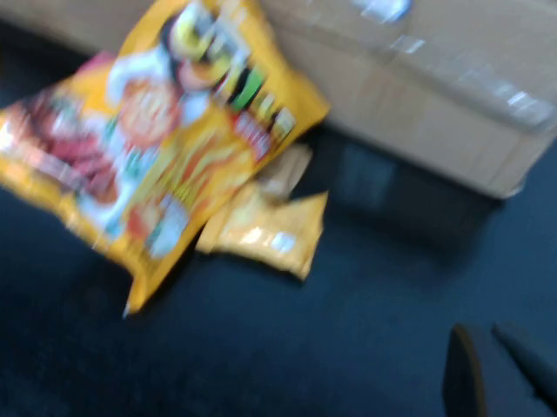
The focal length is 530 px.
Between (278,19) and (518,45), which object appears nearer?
(518,45)

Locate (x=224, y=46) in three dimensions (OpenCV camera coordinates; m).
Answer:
(-0.036, -0.123, 0.373)

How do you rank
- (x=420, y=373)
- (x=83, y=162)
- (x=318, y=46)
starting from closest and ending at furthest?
1. (x=83, y=162)
2. (x=420, y=373)
3. (x=318, y=46)

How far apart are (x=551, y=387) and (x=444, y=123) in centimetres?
37.3

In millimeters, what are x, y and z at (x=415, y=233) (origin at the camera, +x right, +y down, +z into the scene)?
(119, 11, 453)

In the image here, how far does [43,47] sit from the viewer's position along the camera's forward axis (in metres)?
0.519

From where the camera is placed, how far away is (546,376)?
0.093 metres

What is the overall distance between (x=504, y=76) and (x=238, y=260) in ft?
0.770

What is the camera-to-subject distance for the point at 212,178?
38.4 cm

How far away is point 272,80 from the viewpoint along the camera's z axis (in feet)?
1.294

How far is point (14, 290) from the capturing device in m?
0.380

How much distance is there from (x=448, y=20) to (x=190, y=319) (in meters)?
0.276

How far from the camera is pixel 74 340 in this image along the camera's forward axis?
36.7 cm

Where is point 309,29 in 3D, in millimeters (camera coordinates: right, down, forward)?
(26, -154, 430)

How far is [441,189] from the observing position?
0.484 metres

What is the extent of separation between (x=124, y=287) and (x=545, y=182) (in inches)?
15.46

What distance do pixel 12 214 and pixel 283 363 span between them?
0.238 metres

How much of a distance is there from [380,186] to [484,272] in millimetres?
114

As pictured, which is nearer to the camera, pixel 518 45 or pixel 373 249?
pixel 518 45

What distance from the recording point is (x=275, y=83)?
0.396 metres

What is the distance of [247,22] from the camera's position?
1.258ft

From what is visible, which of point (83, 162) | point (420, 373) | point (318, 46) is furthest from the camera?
point (318, 46)

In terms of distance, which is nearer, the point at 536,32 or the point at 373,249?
the point at 536,32
